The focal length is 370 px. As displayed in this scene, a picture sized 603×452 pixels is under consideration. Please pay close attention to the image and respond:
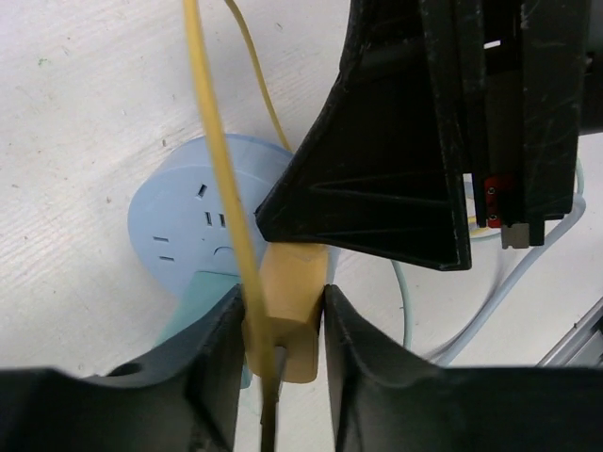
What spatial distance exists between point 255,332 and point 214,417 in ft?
0.127

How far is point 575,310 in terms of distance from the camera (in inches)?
12.74

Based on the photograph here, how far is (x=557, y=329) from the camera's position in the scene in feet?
1.043

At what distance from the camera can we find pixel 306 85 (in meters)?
0.234

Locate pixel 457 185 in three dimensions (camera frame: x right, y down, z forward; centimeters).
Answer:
(4.0, -1.2, 9.8)

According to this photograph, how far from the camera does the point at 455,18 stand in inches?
2.88

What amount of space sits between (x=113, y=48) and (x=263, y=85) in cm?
8.4

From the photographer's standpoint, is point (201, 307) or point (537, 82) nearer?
point (537, 82)

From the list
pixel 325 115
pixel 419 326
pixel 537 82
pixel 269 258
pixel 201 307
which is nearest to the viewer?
pixel 537 82

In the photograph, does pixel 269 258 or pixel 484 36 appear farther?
pixel 269 258

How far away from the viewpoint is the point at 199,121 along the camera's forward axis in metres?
0.216

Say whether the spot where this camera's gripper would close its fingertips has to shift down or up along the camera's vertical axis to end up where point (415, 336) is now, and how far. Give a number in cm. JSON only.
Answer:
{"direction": "down", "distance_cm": 5.5}

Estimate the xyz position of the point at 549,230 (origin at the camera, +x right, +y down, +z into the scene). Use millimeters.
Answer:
(201, 1, 302)

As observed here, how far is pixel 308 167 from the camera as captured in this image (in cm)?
11.7

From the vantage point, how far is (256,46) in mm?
223

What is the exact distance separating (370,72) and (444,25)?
0.065ft

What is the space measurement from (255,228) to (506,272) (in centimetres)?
23.4

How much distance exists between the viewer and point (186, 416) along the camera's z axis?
0.221ft

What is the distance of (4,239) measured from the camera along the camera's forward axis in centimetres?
18.8

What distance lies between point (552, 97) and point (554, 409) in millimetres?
64

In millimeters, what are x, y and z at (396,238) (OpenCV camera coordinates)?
(29, 3, 118)

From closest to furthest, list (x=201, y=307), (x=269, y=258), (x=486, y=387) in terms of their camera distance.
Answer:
(x=486, y=387) < (x=269, y=258) < (x=201, y=307)

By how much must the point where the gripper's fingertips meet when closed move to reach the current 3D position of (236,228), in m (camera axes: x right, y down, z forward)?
(-0.022, -0.025, 0.009)

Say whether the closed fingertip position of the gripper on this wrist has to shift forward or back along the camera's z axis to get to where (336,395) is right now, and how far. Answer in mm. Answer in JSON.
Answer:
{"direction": "back", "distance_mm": 47}

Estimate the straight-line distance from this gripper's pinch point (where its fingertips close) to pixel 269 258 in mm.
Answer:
17

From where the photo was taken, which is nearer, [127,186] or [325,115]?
[325,115]

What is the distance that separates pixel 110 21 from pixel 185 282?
0.148 metres
